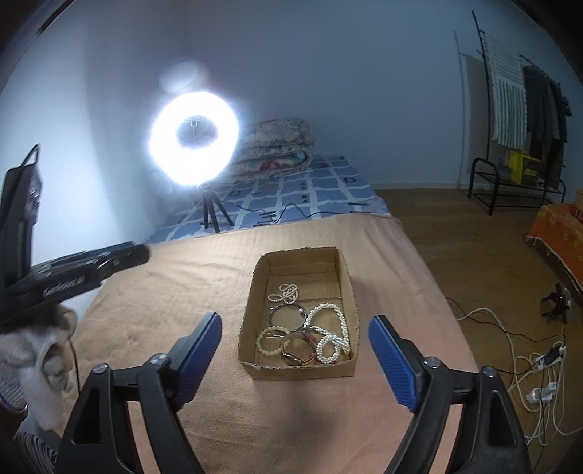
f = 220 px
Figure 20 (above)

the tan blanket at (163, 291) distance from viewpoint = 52.2 cm
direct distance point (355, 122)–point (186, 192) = 128.6 cm
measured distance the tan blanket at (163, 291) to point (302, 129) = 101.7 cm
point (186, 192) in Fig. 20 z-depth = 121.8 cm
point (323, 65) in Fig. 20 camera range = 117.3 cm
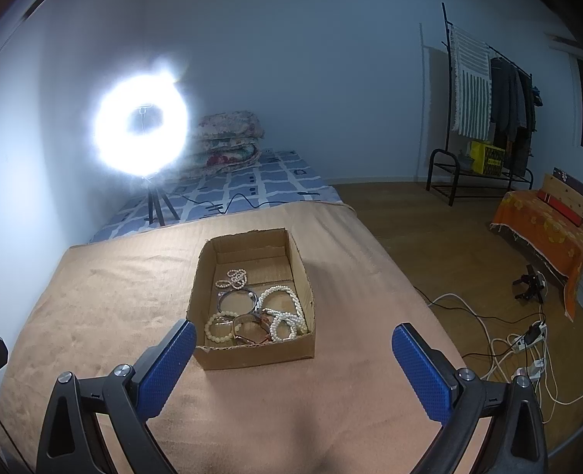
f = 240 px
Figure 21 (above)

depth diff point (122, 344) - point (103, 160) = -52.3 cm
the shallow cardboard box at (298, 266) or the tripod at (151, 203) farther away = The tripod
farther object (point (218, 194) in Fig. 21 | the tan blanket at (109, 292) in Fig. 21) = Point (218, 194) in Fig. 21
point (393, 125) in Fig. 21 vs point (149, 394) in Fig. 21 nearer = Point (149, 394) in Fig. 21
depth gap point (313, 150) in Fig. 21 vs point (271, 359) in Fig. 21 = 146.1 cm
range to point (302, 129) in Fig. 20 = 106.7 cm
